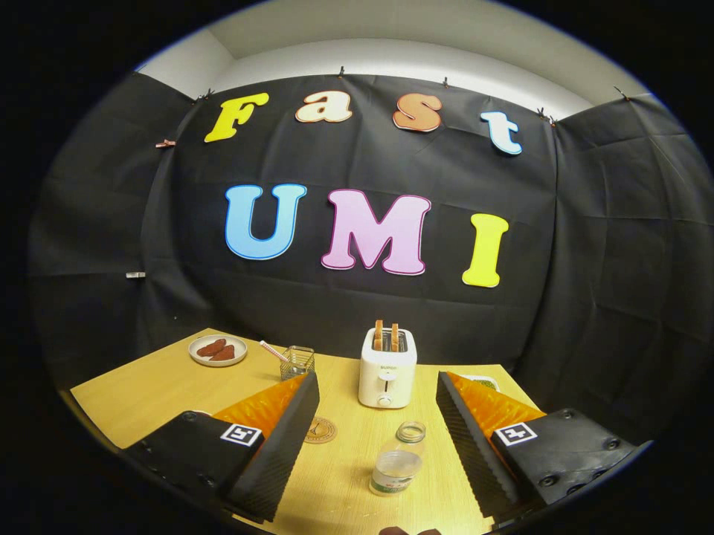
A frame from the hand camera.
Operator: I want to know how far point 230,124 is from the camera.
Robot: about 82.3 cm
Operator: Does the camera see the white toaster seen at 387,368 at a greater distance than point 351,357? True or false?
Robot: false
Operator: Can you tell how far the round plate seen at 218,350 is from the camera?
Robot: about 63.3 cm
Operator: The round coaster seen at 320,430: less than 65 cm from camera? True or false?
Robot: true
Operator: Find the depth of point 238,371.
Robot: about 56.6 cm
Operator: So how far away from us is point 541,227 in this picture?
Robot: about 76.5 cm
